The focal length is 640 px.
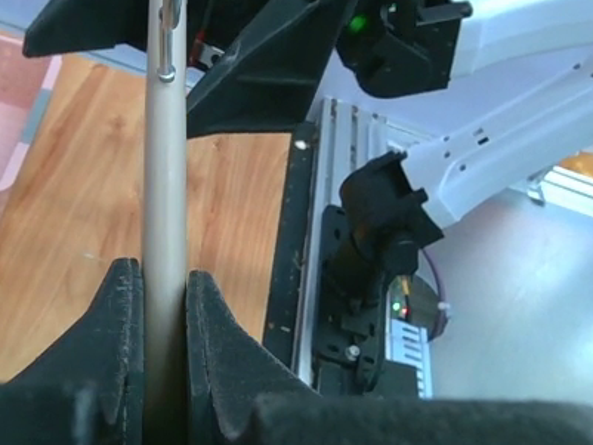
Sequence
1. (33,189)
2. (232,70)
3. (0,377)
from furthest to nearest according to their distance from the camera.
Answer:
(33,189) → (0,377) → (232,70)

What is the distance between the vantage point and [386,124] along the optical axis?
90.2 centimetres

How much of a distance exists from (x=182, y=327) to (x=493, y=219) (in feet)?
2.53

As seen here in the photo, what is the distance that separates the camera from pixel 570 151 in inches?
21.22

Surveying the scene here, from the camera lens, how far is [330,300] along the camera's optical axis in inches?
25.47

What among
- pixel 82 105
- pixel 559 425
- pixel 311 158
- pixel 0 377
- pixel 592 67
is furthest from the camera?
pixel 311 158

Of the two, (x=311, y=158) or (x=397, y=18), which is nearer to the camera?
(x=397, y=18)

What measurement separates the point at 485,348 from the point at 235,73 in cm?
52.4

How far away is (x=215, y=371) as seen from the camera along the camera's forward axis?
8.6 centimetres

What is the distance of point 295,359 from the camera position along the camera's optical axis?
0.60 m

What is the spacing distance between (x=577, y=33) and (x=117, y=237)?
0.41m

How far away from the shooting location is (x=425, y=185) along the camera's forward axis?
1.841 feet

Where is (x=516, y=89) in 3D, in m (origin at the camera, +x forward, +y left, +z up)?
(0.871, -0.274, 0.171)

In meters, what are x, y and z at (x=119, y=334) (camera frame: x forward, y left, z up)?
(0.097, 0.028, -0.017)

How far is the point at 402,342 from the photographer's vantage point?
25.90 inches

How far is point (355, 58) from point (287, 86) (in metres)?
0.12

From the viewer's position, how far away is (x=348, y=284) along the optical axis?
0.64 metres

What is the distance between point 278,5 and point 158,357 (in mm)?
188

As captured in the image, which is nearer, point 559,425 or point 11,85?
point 559,425

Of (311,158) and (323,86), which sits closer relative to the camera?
(311,158)

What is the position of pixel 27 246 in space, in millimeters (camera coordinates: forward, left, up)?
(557, 248, -22)

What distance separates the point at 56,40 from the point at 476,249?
617 mm

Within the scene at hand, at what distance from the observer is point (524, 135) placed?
0.54 metres
